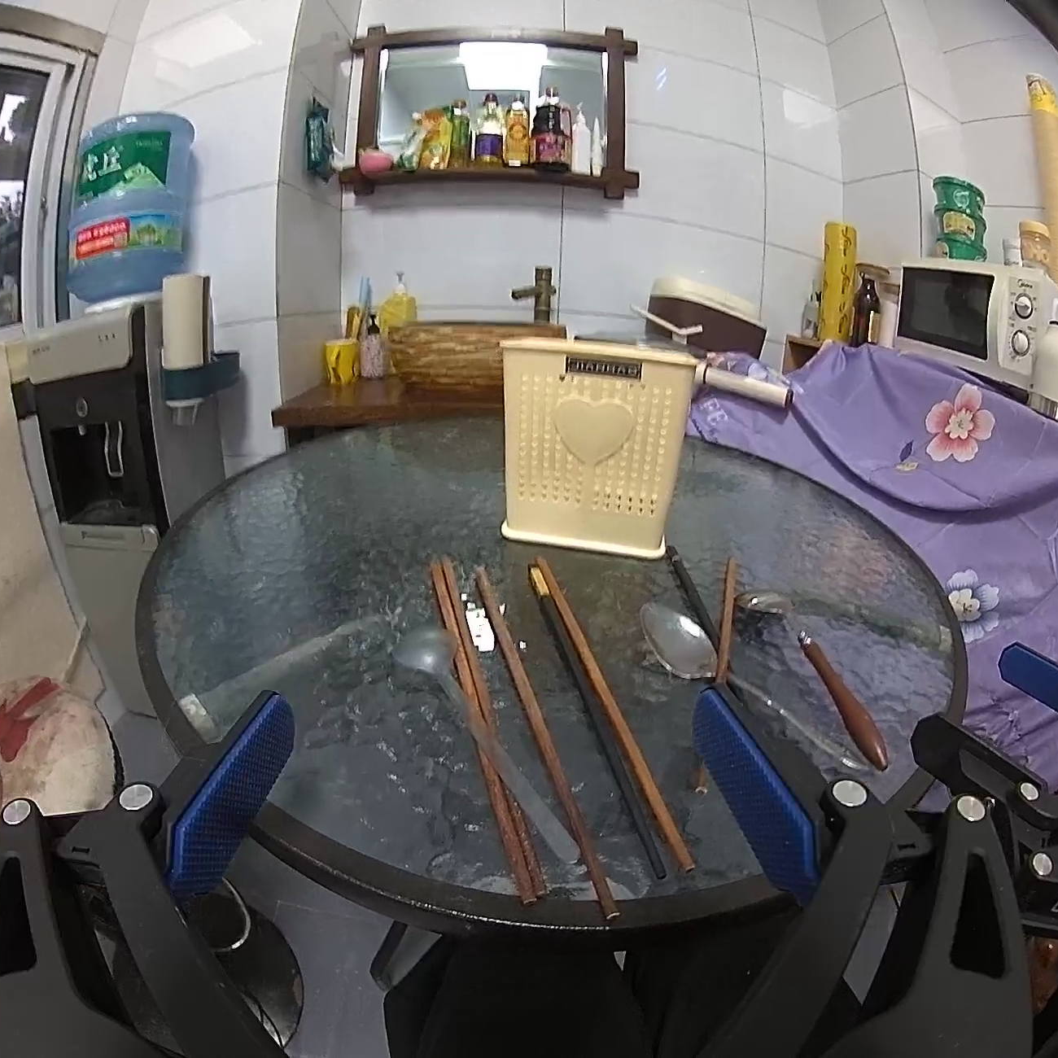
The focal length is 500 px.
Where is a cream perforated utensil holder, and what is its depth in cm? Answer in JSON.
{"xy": [592, 413], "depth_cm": 33.8}
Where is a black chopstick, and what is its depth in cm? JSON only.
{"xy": [597, 718], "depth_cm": 22.7}
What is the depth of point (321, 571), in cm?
35.3
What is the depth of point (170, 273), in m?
0.719
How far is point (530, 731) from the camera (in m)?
0.225
